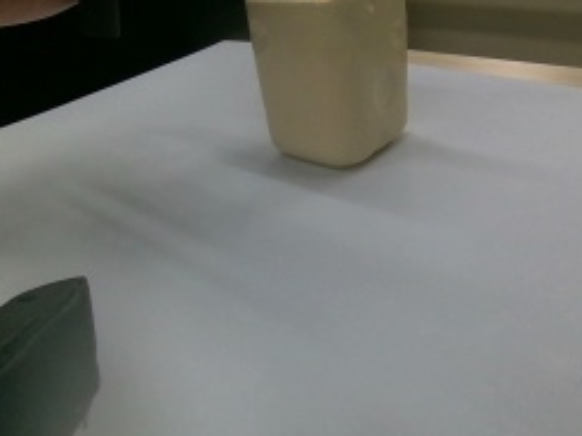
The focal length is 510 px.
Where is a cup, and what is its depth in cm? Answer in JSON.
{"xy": [326, 41], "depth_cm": 29.6}
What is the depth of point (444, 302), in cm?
23.7
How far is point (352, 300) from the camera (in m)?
0.248
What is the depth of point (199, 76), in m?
0.584
